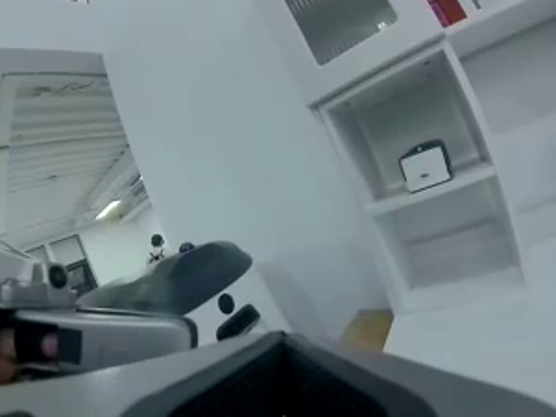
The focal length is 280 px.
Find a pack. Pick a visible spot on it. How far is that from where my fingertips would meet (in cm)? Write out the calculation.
Where the fingertips would meet: pixel (277, 334), depth: about 10.7 cm
Pack: pixel (425, 166), depth: about 51.1 cm
Ahead = object depth - fingertip depth = 51.1 - 10.7 = 40.4 cm
Right of the fingertips: about 26.2 cm
Down from the fingertips: about -12.4 cm
Distance = sqrt(ahead^2 + right^2 + down^2) = sqrt(40.4^2 + 26.2^2 + (-12.4)^2) = 49.7 cm
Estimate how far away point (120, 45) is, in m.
1.266
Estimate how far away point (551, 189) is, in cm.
56.5
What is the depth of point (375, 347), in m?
0.643
